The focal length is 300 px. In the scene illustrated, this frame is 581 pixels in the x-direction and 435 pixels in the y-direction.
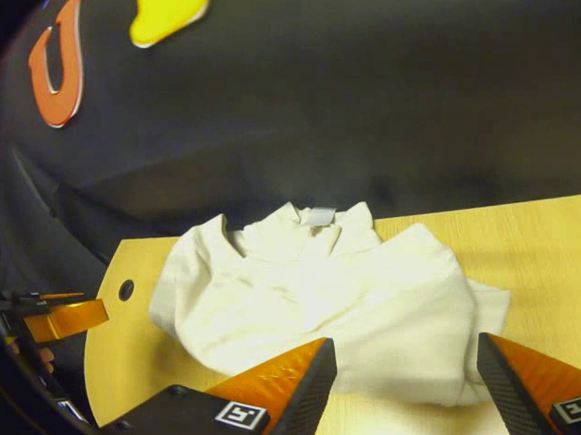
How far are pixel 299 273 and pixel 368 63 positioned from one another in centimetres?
29.9

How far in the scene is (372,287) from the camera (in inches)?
12.99

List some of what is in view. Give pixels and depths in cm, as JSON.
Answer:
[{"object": "garment", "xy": [404, 344], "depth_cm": 26.3}]

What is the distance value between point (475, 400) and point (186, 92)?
46.9 centimetres

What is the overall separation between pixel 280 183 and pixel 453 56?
281 mm

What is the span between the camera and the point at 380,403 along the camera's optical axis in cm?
22.9

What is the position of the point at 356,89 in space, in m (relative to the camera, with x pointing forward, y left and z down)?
(0.268, -0.057, -0.145)

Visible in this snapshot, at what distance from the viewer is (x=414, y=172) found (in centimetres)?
34.4

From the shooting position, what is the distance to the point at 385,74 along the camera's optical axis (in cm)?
24.6

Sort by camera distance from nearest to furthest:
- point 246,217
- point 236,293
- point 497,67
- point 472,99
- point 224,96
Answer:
point 497,67 < point 472,99 < point 224,96 < point 236,293 < point 246,217

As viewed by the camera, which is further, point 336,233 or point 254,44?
point 336,233

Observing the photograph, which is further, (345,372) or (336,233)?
(336,233)

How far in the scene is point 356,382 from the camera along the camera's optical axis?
25.7 cm

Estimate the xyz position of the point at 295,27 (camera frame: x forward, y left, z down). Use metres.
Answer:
(0.229, 0.015, -0.197)

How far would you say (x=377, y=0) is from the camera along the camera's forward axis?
186 millimetres

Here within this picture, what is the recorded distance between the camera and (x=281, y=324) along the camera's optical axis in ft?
1.148

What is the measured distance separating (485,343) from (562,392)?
6.0 centimetres

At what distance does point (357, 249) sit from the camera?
1.222 feet
